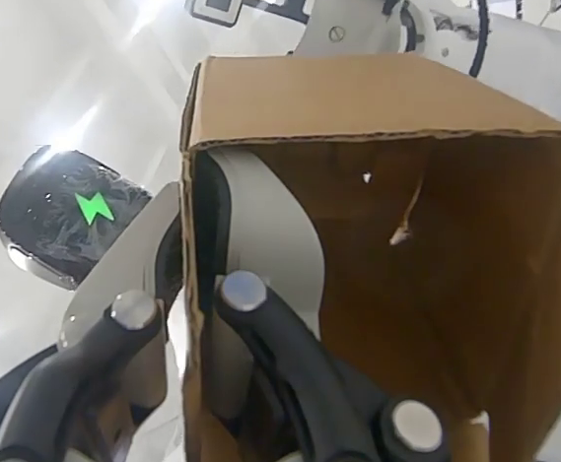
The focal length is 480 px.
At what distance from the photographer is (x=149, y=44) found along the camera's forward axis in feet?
12.840

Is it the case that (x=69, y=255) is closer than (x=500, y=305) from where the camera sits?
No

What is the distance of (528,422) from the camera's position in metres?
0.140

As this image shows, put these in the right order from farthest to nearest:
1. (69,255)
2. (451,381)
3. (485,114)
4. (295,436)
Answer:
(69,255) > (451,381) > (485,114) > (295,436)

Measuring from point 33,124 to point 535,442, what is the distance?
3712 mm

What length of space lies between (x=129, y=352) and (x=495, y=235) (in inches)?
4.48

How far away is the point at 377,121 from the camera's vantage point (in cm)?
10.4

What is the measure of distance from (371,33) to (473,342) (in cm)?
17.7

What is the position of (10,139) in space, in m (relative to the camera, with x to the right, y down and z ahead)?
(-1.943, -0.676, 3.113)

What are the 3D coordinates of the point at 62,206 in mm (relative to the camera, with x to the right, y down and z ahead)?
(-252, -30, 528)

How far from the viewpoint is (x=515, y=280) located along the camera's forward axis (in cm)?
14.4

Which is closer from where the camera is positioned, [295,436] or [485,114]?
[295,436]

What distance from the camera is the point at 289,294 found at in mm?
95

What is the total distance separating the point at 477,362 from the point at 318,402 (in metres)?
0.108

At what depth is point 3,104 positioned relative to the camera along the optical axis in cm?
301.7

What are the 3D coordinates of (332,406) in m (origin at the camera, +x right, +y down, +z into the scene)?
(0.008, 0.024, 0.073)

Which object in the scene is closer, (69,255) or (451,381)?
(451,381)

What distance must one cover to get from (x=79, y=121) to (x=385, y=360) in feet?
12.547

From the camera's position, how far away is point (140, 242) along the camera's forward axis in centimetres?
10.0

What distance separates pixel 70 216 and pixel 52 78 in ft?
10.882

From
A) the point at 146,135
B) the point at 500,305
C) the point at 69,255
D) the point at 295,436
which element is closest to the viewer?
the point at 295,436

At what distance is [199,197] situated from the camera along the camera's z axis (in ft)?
0.363

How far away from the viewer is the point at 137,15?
3804 millimetres
